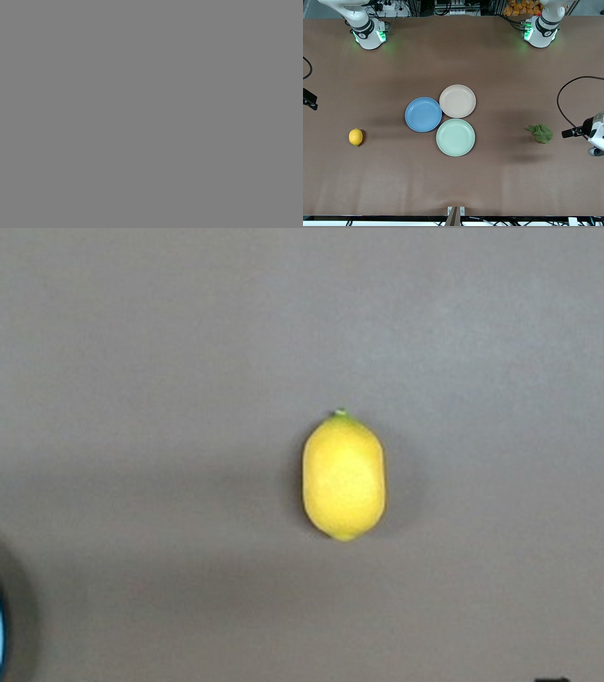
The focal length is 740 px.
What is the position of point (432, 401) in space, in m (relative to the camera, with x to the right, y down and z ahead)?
(0.099, -0.040, 0.547)

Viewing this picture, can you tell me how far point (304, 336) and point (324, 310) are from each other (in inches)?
1.00

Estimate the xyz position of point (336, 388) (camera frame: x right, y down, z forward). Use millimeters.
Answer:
(27, -50, 551)

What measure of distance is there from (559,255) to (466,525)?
21.6 cm

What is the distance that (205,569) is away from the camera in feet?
1.87

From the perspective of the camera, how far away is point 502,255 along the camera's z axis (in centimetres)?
53.5

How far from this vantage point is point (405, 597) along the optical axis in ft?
1.84

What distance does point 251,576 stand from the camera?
1.860 ft

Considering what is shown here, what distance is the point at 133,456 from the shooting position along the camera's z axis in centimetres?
56.5

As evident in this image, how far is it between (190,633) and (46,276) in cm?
28.9

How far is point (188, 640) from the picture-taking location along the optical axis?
0.57 meters

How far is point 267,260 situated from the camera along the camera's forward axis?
21.54 inches

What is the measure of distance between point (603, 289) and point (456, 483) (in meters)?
0.18

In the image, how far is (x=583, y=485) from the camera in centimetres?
54.4

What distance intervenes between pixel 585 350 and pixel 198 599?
350 mm

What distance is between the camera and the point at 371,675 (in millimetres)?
567

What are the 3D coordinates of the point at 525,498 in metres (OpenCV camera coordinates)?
(0.171, 0.033, 0.548)
